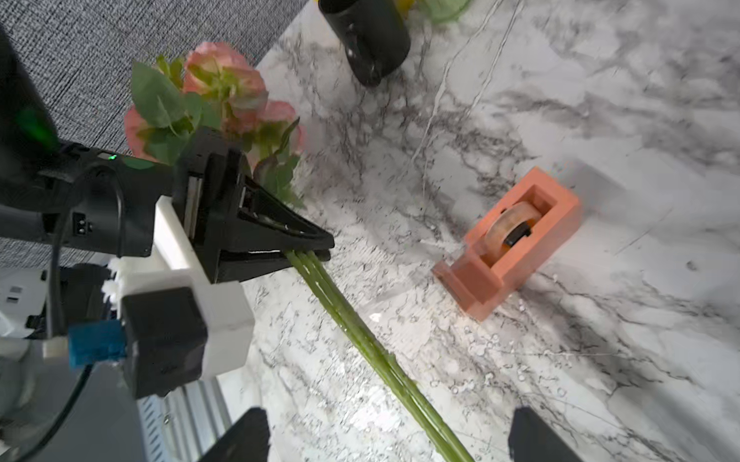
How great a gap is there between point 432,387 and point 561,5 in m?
0.406

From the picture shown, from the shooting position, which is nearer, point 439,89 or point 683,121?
point 683,121

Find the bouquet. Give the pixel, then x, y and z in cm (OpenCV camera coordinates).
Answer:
(222, 88), at (-13.3, -12.1, 31.9)

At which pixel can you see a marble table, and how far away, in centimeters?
(650, 364), 22.6 centimeters

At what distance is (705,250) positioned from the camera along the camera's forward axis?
23.2 cm

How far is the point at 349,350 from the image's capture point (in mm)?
349

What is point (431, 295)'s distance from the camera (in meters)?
0.325

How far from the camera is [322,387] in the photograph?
350 mm

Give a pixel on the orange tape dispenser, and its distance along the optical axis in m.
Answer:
[509, 239], 0.248 m

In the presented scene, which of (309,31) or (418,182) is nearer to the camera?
(418,182)

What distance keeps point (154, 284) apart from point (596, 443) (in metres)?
0.294

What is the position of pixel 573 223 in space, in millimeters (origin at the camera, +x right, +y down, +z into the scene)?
(167, -6, 261)

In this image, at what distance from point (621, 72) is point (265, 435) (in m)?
0.396

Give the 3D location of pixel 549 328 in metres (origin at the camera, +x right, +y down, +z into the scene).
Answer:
(0.150, 0.076, 0.265)

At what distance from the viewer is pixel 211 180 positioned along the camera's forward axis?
0.687 feet

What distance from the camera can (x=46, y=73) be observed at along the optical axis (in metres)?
0.567

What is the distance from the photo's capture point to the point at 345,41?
0.417 metres

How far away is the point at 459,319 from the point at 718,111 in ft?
0.877

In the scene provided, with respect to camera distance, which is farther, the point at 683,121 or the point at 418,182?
the point at 418,182

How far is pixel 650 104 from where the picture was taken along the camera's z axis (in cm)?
28.5
